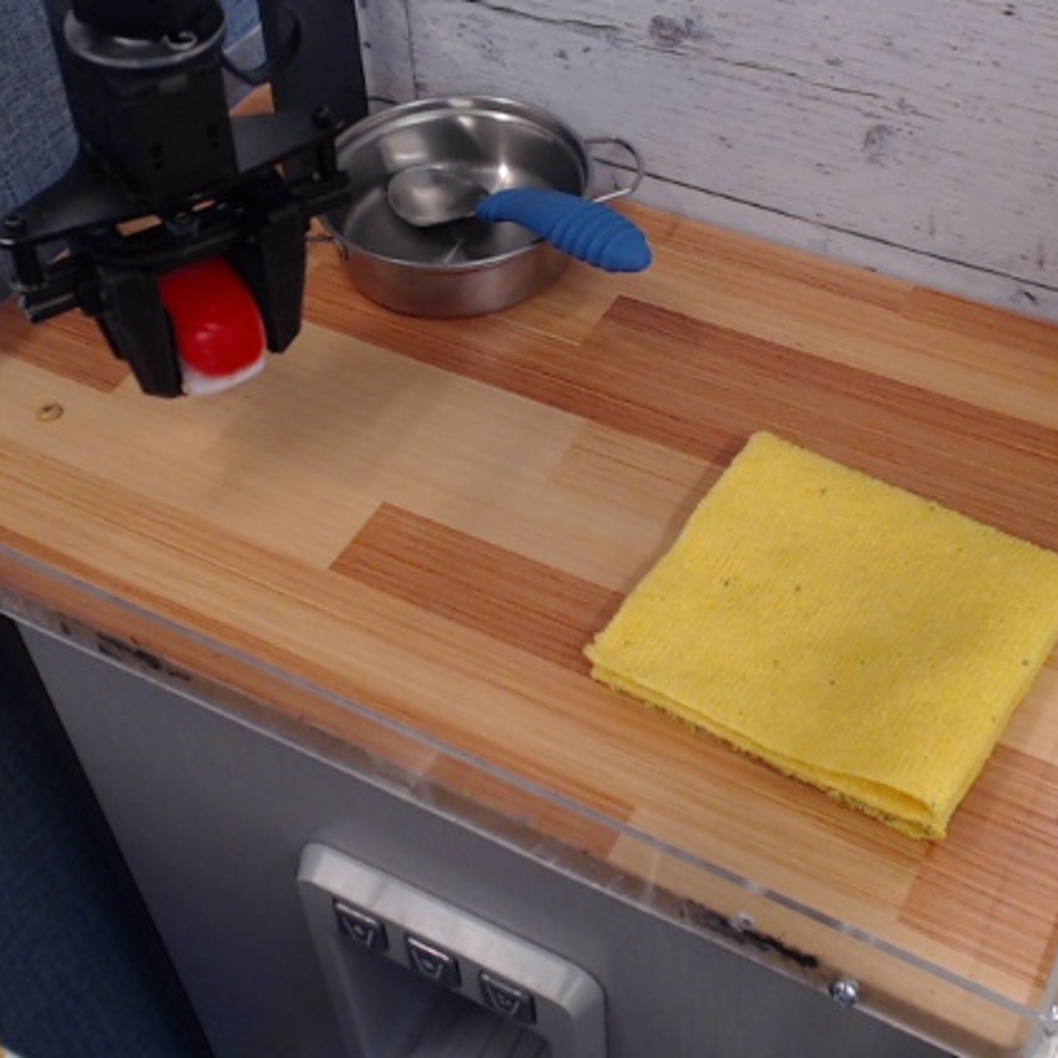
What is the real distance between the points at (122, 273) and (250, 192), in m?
0.050
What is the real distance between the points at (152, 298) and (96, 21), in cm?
7.8
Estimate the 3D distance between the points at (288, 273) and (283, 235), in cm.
1.4
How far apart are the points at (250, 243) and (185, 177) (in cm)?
4.2
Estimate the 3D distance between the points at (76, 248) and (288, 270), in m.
0.061
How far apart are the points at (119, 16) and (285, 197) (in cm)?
7.6
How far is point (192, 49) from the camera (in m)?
0.381
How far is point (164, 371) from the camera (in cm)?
44.4
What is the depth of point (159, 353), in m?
0.439
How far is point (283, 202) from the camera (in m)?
0.437
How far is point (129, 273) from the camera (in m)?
0.416
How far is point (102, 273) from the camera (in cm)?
41.2
